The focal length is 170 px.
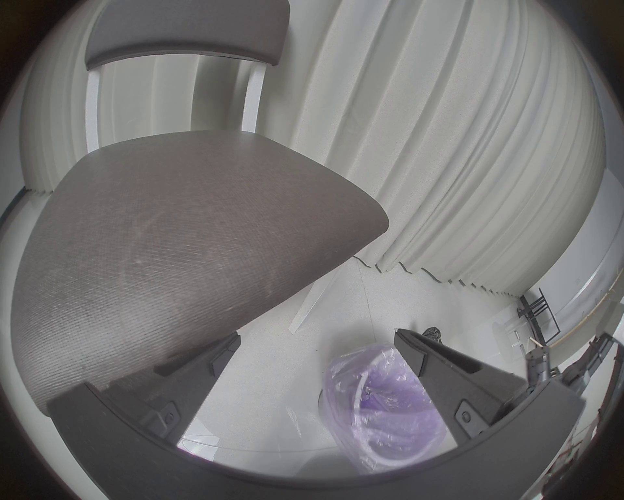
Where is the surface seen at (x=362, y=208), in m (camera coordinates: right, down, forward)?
(0.050, -0.041, 0.157)

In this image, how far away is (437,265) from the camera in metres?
0.827

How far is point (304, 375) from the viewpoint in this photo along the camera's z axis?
1.296 ft

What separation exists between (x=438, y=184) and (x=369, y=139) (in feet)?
0.910

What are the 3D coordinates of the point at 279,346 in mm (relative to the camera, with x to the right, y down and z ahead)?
(-90, 270, 430)

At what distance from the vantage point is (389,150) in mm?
427

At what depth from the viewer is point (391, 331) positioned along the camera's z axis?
0.584 m

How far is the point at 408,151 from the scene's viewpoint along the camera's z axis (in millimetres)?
447

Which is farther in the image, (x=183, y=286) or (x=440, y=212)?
(x=440, y=212)

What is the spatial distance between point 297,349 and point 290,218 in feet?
1.480

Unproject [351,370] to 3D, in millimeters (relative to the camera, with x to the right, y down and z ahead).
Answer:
(69, 205, 246)

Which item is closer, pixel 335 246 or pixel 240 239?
pixel 240 239

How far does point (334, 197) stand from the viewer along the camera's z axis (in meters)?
0.150

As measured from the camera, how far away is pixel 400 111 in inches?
14.12

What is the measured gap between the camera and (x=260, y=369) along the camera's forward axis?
0.371 metres

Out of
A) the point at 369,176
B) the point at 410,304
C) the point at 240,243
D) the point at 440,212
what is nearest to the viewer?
the point at 240,243

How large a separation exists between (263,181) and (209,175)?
1.91 inches

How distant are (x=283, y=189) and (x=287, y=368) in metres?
0.453

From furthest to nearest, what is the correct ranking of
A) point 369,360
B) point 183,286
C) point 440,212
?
point 440,212, point 369,360, point 183,286

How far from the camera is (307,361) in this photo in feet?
1.397

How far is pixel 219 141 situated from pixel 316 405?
603 mm

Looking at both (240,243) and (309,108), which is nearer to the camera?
(240,243)

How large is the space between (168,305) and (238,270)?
0.036 metres
